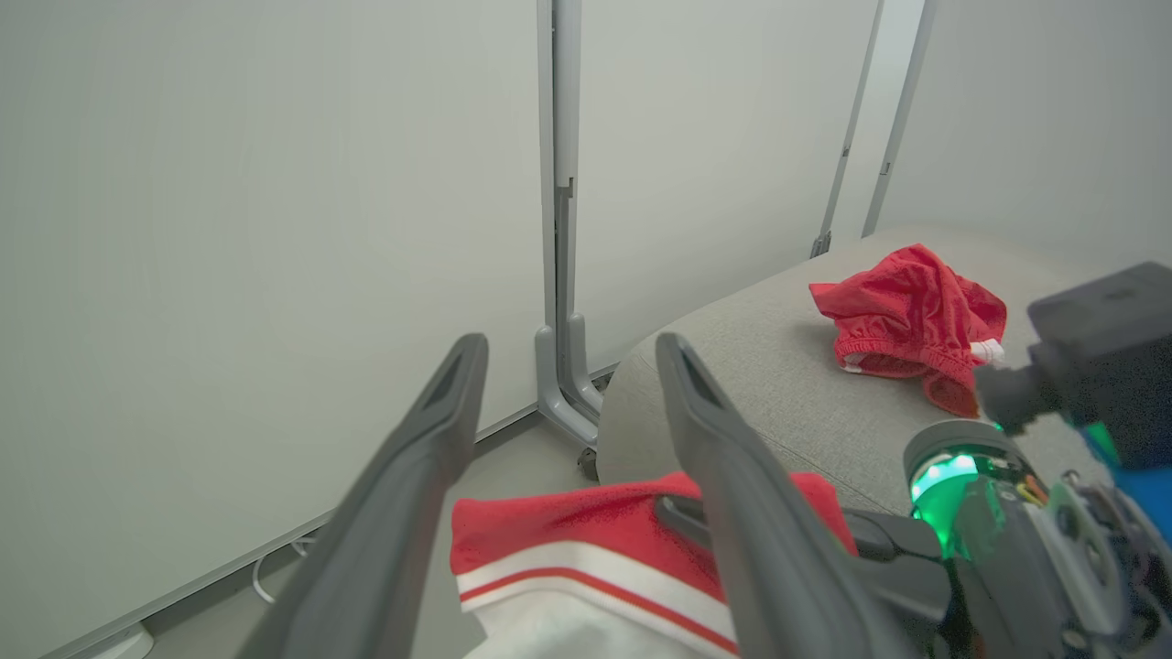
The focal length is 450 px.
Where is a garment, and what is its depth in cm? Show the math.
Pixel: (917, 317)
Edges: (884, 376), (932, 254)
Span in the image = sqrt((932 - 884)^2 + (376 - 254)^2) = 131 px
Physical span: about 13.2 cm
Depth = focal length * physical span / span in the image = 450 * 13.2 / 131 = 45.3 cm
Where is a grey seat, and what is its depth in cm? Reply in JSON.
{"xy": [836, 419], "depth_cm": 42.7}
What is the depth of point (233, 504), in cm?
55.8
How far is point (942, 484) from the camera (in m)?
0.155
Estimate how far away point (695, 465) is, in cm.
7.9
